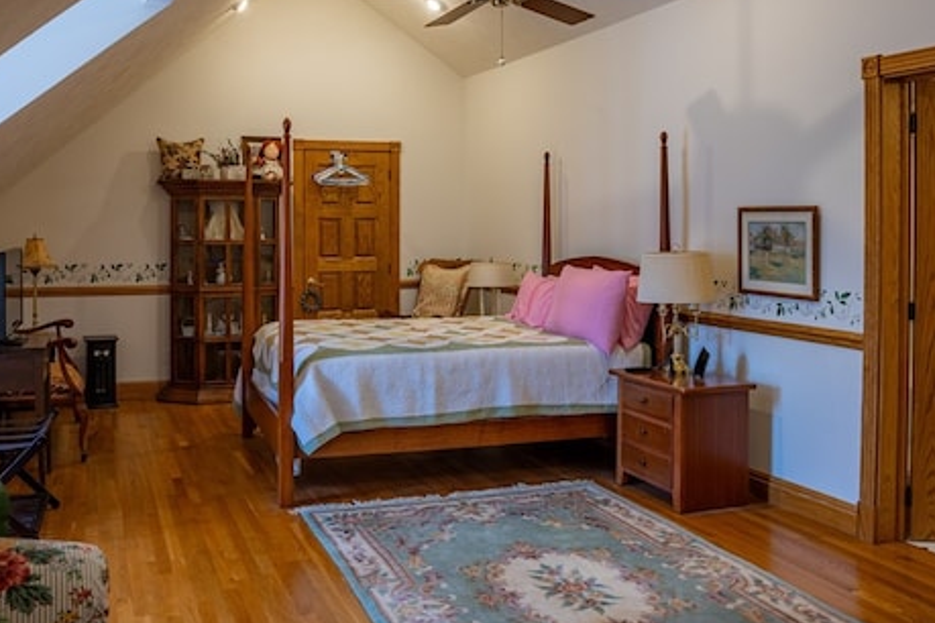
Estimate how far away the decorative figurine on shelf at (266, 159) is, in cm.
755.9
